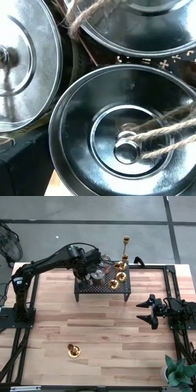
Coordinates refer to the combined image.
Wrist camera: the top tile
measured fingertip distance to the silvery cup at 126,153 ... 3.0 cm.
